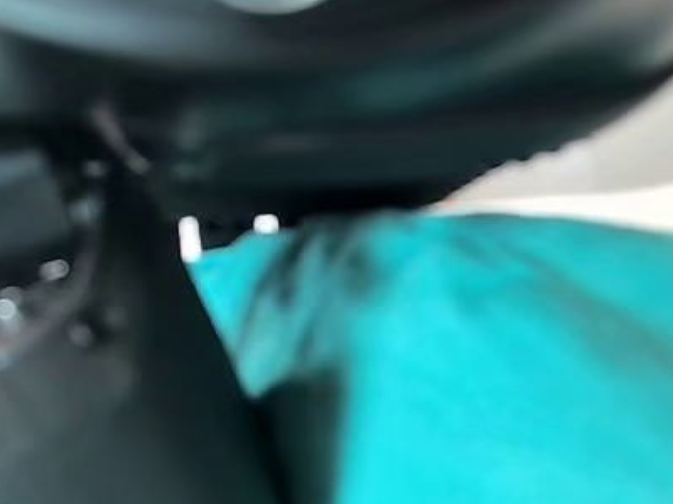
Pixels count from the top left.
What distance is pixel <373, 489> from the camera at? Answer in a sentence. The estimated depth of pixel <373, 489> from the camera is 7.0 cm.
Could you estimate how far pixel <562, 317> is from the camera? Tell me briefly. The image puts pixel <562, 317> at a depth of 8.3 cm.
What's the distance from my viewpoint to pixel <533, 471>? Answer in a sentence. The estimated depth of pixel <533, 471> from the camera is 6.6 cm.
